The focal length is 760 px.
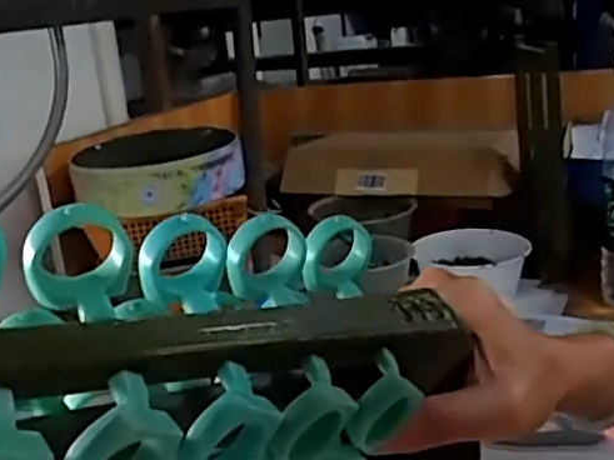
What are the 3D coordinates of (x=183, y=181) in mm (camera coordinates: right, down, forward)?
(-174, -68, 1077)

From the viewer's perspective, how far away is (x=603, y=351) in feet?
1.270

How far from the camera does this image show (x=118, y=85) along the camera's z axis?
1.673m

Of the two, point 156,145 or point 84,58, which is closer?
point 156,145

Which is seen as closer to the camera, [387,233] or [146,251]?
[146,251]

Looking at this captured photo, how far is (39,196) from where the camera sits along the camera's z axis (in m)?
1.239

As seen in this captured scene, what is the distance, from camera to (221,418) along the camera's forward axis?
7.92 inches

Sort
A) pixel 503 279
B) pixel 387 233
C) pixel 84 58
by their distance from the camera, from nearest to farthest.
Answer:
1. pixel 503 279
2. pixel 387 233
3. pixel 84 58

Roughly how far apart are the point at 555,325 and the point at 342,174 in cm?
44.7

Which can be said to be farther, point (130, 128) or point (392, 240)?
point (130, 128)

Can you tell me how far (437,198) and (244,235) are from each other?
0.991 m

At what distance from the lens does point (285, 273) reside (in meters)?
0.254

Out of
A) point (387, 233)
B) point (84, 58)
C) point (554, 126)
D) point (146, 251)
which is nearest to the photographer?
point (146, 251)

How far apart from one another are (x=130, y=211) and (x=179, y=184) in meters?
0.081

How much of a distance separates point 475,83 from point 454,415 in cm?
128.7

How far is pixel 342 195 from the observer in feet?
4.173

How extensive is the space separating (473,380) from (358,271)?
0.276 ft

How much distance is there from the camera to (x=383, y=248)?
113.7 cm

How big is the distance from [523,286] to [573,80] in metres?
0.368

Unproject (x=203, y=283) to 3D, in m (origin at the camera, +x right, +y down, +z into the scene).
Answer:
(-0.031, 0.016, 0.228)

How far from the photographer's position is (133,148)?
4.183ft

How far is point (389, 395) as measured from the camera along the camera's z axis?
0.243 m

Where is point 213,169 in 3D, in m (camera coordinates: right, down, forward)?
(-0.132, -0.086, 1.082)
